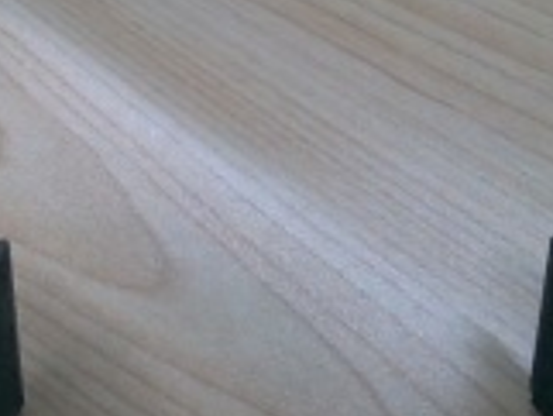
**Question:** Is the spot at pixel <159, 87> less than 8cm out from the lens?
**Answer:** no

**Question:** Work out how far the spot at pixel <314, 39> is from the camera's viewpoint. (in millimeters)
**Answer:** 138mm

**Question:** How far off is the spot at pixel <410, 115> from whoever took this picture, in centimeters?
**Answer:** 13.0cm

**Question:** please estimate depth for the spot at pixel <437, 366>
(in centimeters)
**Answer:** 10.7cm

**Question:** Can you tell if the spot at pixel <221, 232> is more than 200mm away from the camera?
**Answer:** no

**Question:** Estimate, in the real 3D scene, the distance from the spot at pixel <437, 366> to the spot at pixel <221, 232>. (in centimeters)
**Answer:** 3.7cm

